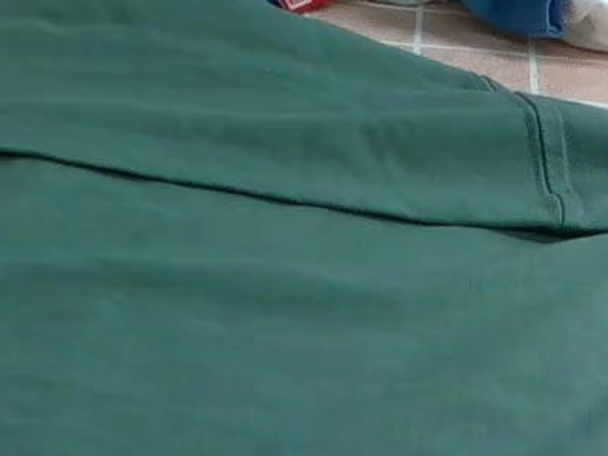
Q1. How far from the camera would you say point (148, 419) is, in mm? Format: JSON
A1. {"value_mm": 369}

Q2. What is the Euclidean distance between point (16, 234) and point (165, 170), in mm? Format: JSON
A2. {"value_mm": 60}

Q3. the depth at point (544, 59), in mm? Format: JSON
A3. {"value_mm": 578}

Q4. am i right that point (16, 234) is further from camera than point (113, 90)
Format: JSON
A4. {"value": false}

